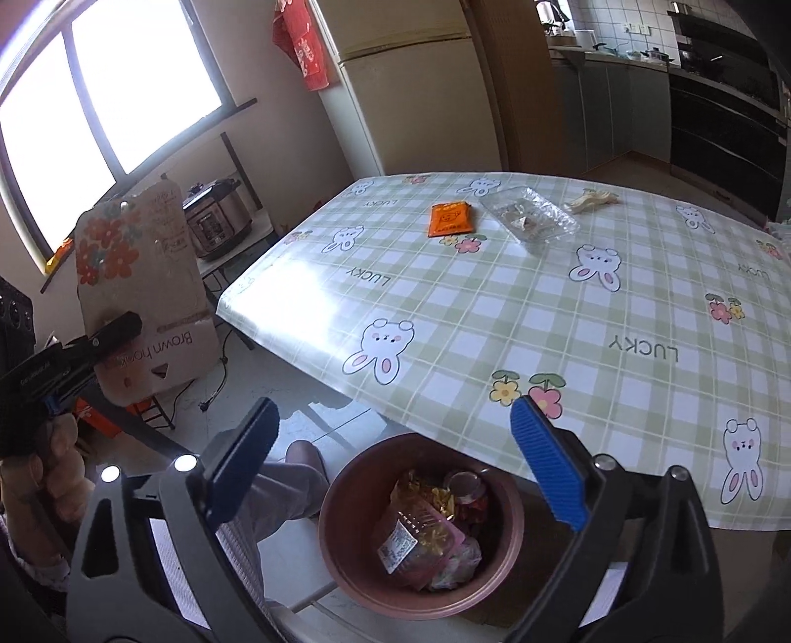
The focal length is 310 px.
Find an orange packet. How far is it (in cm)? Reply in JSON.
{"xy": [451, 219], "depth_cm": 52.1}
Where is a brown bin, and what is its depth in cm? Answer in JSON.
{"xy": [346, 559], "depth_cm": 31.1}
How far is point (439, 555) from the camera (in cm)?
31.1
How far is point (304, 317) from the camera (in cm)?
46.9
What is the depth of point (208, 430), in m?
1.001
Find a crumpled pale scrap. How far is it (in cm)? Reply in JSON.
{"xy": [591, 201], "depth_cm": 44.3}
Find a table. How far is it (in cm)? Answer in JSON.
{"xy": [544, 322], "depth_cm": 32.3}
